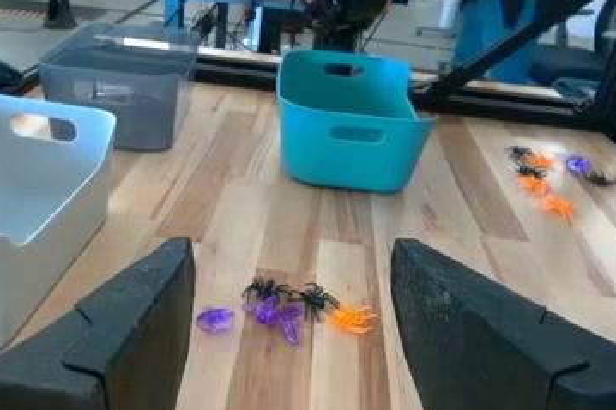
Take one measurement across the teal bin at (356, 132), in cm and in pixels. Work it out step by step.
Physical size ≈ 12.7 cm
Edge pixels: (283, 113), (431, 130)
Size in pixels = √((431 − 283)² + (130 − 113)²) = 149 px
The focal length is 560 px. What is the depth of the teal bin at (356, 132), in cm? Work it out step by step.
Depth = focal length × physical size ÷ size in pixels = 560 × 12.7 ÷ 149 = 47.7 cm
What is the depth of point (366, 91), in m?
0.660
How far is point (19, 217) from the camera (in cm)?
43.5
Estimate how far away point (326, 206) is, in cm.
48.9
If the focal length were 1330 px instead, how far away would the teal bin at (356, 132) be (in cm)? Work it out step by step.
Depth = focal length × physical size ÷ size in pixels = 1330 × 12.7 ÷ 149 = 113.4 cm
